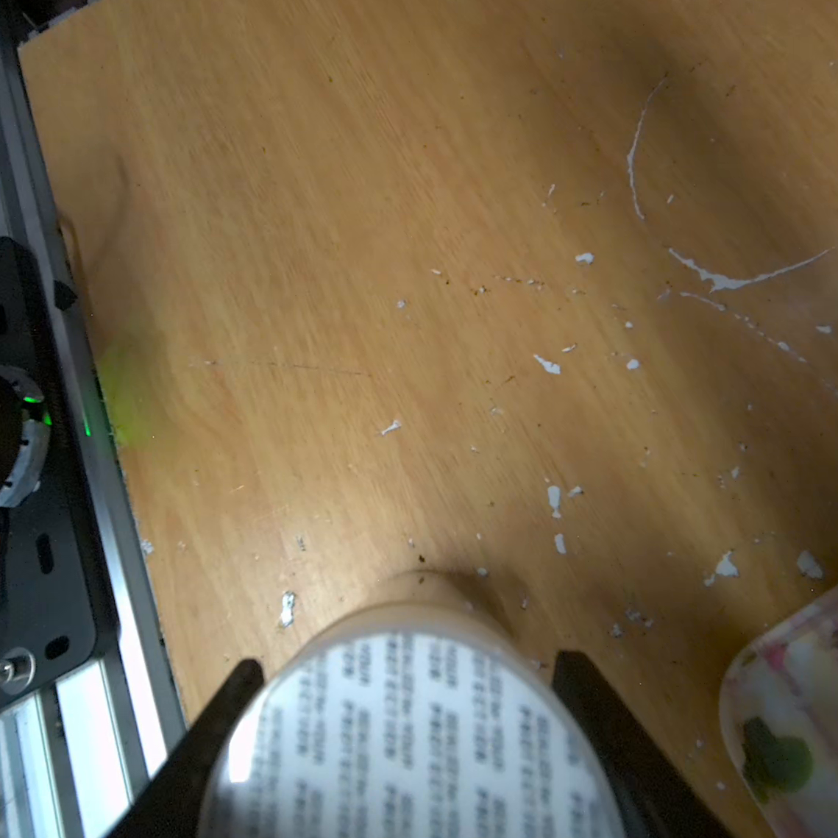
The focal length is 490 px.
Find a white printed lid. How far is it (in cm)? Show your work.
Position in the image: (405, 740)
Endpoints: (229, 740), (585, 740)
Apparent size = 585 - 229 = 356 px
Actual size ≈ 4.5 cm
Depth = focal length * actual size / apparent size = 490 * 4.5 / 356 = 6.2 cm
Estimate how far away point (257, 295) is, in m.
0.23
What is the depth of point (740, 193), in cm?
19.7
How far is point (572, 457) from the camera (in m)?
0.18
